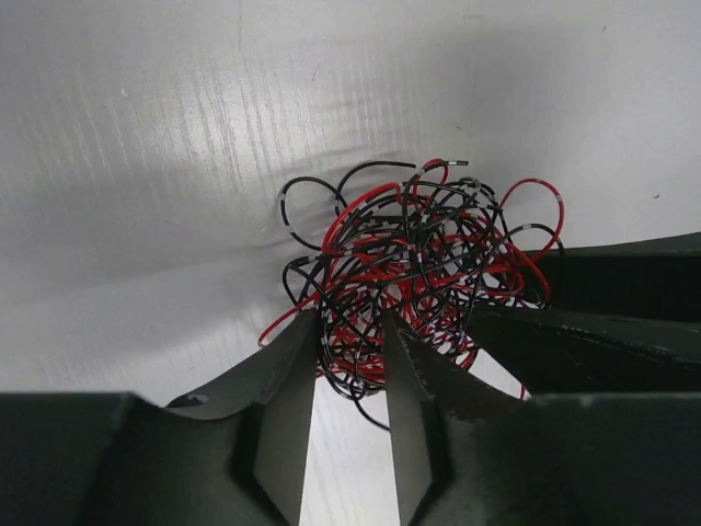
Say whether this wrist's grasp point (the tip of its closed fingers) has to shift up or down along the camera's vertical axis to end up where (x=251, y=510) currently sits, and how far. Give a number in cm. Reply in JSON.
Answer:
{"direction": "down", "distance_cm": 1.9}

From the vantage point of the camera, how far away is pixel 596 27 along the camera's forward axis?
0.649 feet

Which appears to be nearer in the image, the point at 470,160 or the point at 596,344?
the point at 596,344

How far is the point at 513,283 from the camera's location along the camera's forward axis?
17.4 cm

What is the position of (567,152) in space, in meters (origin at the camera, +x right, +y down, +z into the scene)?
(0.119, -0.063, 0.215)

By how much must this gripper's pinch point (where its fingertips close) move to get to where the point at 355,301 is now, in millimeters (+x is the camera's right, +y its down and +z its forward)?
(7, -7, 3)

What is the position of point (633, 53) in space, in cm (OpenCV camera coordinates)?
(15.5, -11.6, 21.4)

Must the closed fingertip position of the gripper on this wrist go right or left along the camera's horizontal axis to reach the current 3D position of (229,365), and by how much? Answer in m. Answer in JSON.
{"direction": "left", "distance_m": 0.043}

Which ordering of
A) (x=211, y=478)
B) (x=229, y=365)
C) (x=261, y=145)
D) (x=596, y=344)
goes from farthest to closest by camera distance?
(x=229, y=365), (x=261, y=145), (x=596, y=344), (x=211, y=478)

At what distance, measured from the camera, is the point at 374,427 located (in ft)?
0.712

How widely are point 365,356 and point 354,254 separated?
39 millimetres

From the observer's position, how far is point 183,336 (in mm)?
160

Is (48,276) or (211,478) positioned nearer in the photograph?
(211,478)

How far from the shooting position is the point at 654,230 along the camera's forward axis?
270 mm

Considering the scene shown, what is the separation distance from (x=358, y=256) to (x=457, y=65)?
0.309ft

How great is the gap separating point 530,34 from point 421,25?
2.33 inches

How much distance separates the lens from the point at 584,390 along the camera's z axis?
0.131 meters

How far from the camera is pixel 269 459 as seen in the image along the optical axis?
0.215 ft

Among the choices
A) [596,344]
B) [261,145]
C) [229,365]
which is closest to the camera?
[596,344]

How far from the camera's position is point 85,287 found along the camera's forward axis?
141 millimetres

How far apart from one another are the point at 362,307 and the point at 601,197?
0.175 metres

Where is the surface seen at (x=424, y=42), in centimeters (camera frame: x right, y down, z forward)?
(3.4, -9.1, 16.4)

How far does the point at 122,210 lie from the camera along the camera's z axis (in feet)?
0.453

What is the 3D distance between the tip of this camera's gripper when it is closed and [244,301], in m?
0.039

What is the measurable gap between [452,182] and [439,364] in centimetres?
10.2

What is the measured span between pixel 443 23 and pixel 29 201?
0.159 meters

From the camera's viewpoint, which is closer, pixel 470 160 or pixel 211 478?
pixel 211 478
